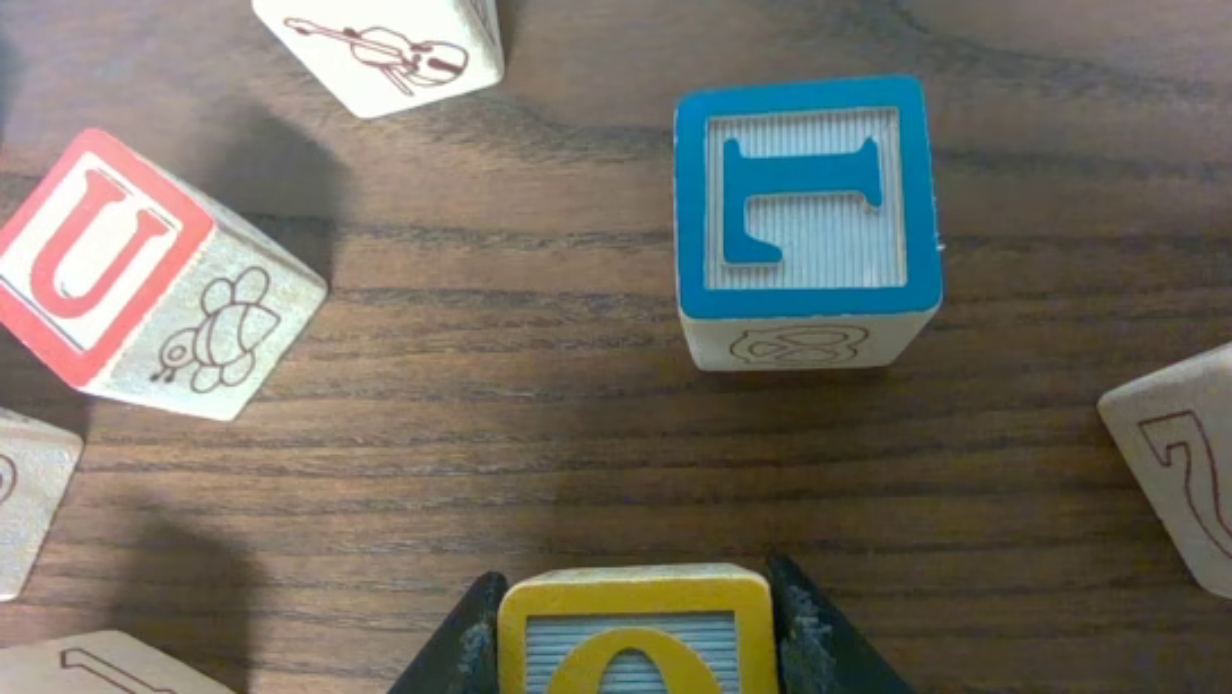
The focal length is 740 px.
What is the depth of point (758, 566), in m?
0.108
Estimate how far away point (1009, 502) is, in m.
0.104
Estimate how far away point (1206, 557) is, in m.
0.093
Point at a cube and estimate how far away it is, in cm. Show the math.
Location: (150, 292)
Edge pixels: (73, 383), (211, 199)
Apparent size = √((211 − 73)² + (383 − 199)²) = 230 px
Physical size ≈ 3.1 cm
Distance = focal length × physical size ÷ apparent size = 740 × 3.1 ÷ 230 = 10.0 cm
